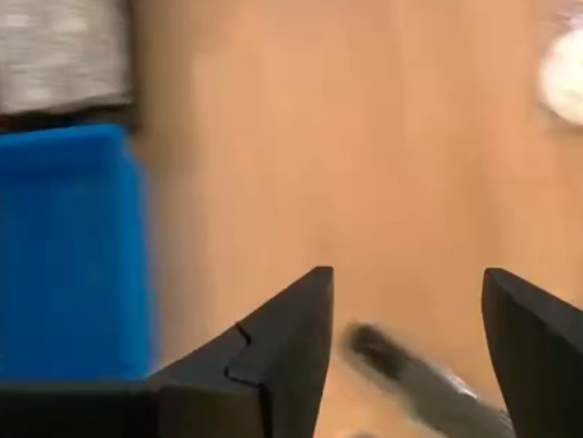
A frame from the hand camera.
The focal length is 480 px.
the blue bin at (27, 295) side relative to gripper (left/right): Left
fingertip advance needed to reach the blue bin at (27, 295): 0.160 m
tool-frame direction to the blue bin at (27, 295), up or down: Down
